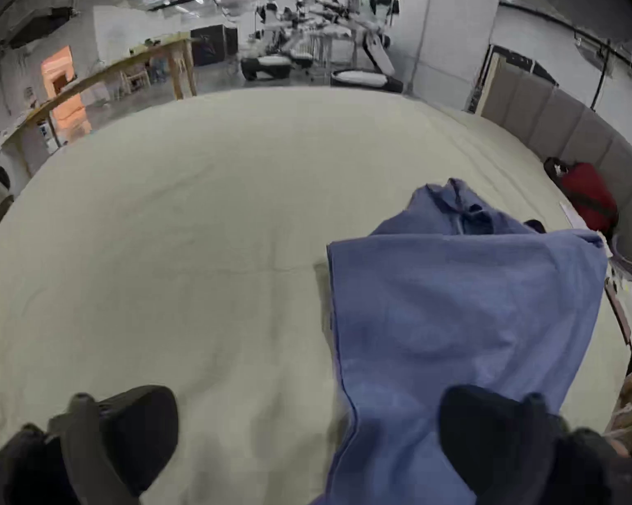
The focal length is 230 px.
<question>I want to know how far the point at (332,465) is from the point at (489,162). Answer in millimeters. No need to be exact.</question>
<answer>A straight line from the point at (332,465) to the point at (489,162) would be 614 mm long.</answer>
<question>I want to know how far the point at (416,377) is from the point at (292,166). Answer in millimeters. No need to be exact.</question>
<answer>A straight line from the point at (416,377) to the point at (292,166) would be 280 mm long.</answer>
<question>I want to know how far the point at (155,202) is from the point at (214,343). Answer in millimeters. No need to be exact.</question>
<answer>A straight line from the point at (155,202) to the point at (214,343) would be 209 mm long.</answer>
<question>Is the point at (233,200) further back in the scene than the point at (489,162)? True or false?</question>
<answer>False.</answer>
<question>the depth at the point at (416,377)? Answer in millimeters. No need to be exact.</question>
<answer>Measured from the camera, the point at (416,377) is 133 mm away.</answer>
